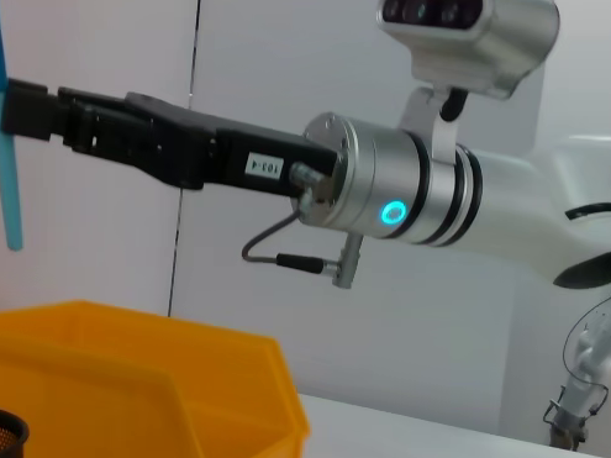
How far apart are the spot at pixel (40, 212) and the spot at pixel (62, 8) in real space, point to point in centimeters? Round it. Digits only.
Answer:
18
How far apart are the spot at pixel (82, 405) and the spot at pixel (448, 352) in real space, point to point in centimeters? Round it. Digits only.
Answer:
49
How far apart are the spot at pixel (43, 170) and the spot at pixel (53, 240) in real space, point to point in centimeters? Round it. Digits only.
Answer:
7
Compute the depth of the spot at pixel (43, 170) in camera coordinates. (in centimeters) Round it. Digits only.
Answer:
66
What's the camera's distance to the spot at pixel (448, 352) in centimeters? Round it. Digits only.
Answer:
85
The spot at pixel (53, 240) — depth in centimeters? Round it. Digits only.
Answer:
69
